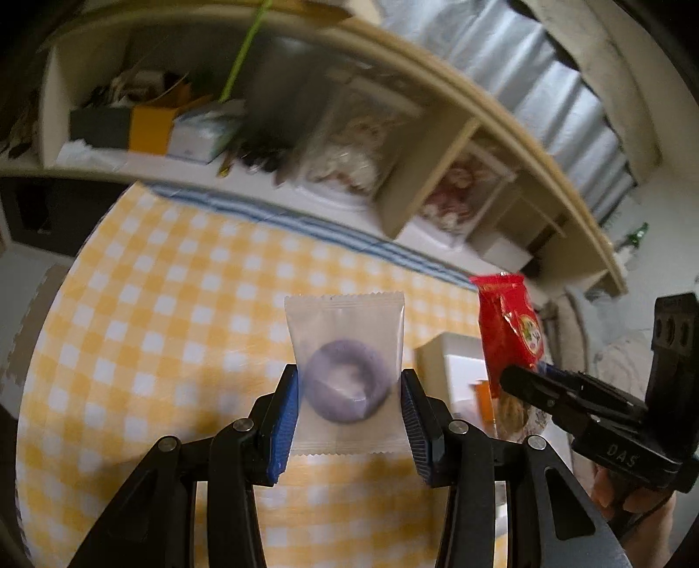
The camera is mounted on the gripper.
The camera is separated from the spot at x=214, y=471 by 56 millimeters.
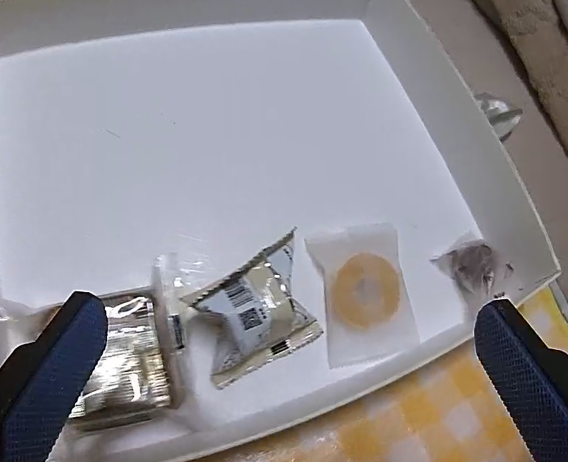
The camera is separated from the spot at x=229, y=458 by 202 millimeters.
